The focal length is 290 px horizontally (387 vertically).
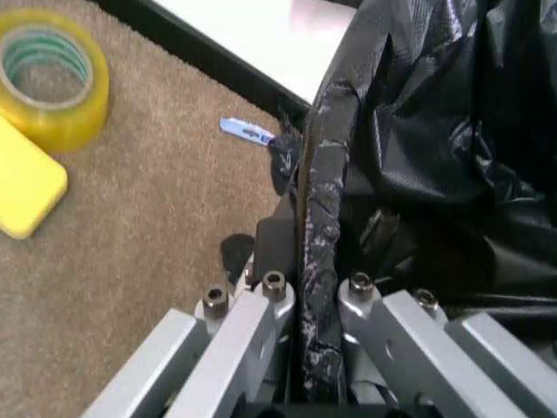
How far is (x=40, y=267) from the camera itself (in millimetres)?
306

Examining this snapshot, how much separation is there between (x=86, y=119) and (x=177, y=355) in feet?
1.17

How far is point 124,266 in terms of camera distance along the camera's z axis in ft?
1.13

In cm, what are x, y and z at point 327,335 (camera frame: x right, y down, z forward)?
(1.5, 3.0, 9.0)

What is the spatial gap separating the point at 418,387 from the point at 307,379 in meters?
0.03

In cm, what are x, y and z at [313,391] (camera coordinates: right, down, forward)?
(1.1, 4.2, 8.8)

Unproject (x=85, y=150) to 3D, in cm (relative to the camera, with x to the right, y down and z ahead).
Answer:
(-24.5, -5.6, 35.9)

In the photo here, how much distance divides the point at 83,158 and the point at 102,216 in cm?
6.2

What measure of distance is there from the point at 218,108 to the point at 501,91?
0.41m

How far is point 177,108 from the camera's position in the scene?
17.42 inches

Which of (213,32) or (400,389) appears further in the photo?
(213,32)

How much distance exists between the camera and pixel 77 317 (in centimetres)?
31.2

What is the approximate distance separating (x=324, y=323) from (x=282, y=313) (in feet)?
0.04

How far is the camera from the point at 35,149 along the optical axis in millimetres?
308

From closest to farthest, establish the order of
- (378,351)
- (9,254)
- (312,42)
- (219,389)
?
(219,389)
(378,351)
(9,254)
(312,42)

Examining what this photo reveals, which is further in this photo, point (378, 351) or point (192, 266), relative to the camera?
point (192, 266)

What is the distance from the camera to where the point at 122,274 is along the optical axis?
34.2cm

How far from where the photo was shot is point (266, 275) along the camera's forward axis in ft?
0.31

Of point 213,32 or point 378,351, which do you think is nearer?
point 378,351

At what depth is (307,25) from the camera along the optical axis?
0.39m

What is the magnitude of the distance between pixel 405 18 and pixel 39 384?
397mm

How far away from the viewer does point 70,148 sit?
350 mm

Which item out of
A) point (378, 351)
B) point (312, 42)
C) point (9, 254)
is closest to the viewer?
point (378, 351)
